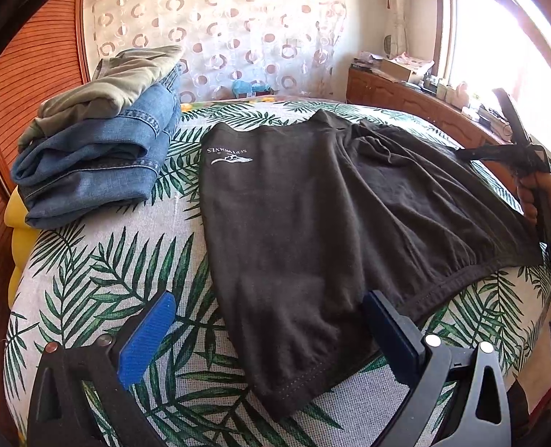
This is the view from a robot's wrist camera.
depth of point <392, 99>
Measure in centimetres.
That's 137.9 centimetres.
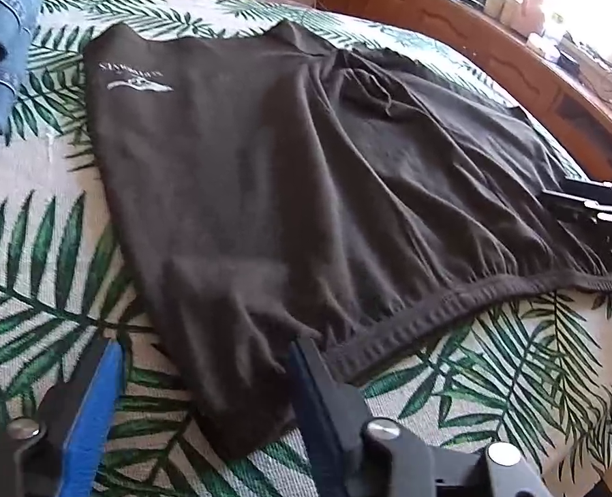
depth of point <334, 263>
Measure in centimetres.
That's 16.2 centimetres.
